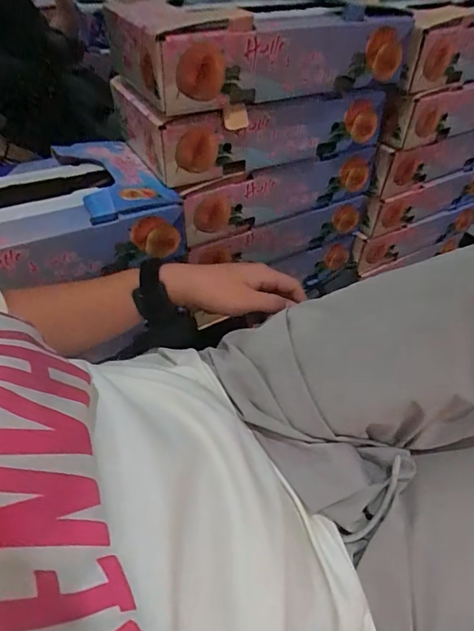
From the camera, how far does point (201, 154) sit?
667 millimetres

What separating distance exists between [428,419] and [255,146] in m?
0.495

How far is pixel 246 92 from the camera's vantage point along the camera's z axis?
642 millimetres

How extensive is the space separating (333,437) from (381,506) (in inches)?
2.58

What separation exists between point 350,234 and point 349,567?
2.338 feet

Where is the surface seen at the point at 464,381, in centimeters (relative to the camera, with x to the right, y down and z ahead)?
(17.9, 5.2, 35.1)

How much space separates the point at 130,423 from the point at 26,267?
1.287 ft

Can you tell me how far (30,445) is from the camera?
7.83 inches

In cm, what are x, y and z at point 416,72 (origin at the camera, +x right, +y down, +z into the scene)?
(30.0, -40.6, 75.9)

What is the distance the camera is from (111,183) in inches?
26.73

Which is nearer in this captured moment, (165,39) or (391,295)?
(391,295)

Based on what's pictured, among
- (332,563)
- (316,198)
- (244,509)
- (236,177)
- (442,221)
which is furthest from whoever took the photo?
(442,221)

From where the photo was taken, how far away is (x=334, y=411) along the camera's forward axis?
0.373 meters

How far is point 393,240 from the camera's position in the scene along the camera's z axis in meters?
1.008

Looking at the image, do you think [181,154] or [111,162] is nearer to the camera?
[181,154]

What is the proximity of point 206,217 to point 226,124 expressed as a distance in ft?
0.475

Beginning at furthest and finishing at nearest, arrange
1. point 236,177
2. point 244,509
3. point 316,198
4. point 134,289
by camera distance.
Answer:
point 316,198, point 236,177, point 134,289, point 244,509

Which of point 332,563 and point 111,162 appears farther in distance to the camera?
point 111,162

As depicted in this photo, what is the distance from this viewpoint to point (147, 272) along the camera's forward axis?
0.482m

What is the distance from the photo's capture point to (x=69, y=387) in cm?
24.2

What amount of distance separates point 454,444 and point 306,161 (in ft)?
1.770

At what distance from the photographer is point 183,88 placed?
60.0 centimetres

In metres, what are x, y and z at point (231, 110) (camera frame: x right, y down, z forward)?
(-0.008, -0.291, 0.642)
